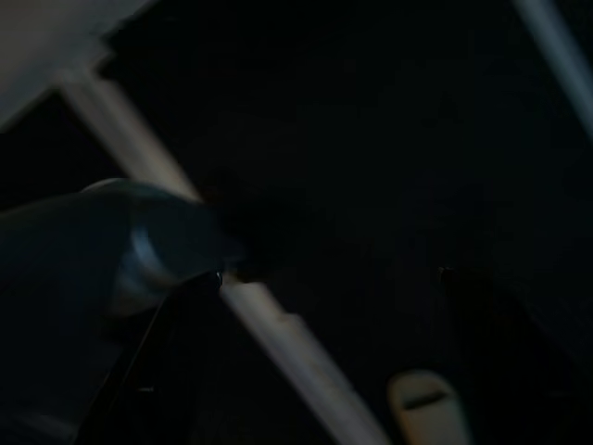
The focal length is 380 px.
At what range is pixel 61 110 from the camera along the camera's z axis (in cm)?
61.8

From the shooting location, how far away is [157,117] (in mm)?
614

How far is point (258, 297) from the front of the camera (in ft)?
2.143

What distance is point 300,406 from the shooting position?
0.683 meters

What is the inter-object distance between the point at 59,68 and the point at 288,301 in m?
0.535

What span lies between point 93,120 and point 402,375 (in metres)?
0.683

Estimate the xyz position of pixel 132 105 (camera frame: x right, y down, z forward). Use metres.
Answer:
(-0.265, -0.183, 0.612)

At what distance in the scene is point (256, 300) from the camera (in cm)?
65.5

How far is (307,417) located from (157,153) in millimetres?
534

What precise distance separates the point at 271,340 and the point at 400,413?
0.873 feet

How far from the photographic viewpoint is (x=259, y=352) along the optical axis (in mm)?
672

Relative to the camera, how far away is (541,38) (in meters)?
0.587

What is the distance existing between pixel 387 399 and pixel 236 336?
0.292 m

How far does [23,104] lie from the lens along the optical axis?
61.4cm

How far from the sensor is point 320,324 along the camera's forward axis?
2.180 feet

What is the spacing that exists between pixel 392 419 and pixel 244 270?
38.0 cm

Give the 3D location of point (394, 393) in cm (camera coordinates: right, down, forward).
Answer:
(17.5, 31.1, 67.2)

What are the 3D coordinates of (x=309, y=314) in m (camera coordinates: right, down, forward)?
(0.023, 0.168, 0.663)
